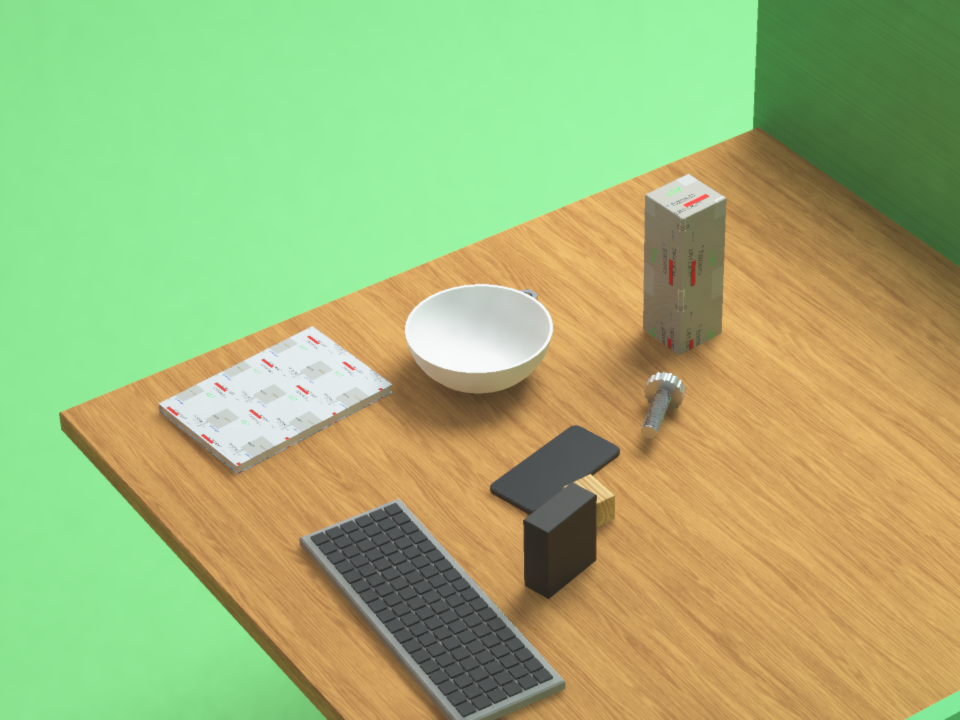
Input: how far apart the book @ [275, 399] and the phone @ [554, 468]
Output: about 0.4 meters
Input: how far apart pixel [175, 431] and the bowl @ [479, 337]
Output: about 0.4 meters
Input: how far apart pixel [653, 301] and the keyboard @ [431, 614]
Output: about 0.6 meters
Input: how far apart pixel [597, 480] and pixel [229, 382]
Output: about 0.5 meters
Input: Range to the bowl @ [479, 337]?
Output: about 3.5 meters
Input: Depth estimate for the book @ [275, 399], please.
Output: about 3.4 meters
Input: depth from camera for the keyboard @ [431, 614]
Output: about 3.1 meters
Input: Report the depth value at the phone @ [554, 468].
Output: about 3.3 meters
